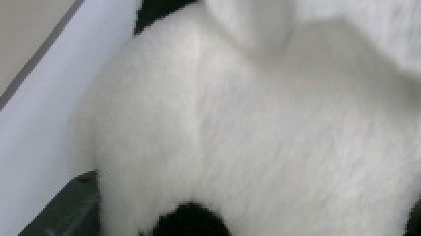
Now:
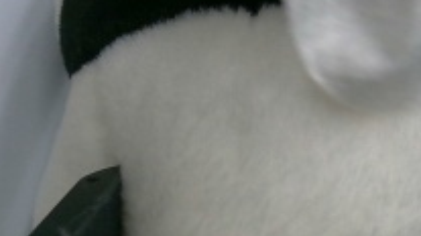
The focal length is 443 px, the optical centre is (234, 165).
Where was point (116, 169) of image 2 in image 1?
on the gripper
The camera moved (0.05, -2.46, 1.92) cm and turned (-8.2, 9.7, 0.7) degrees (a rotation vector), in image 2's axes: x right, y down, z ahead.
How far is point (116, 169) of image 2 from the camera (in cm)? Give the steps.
In image 1: it moves with the camera, so can't triangulate
Depth ≈ 9.5 cm
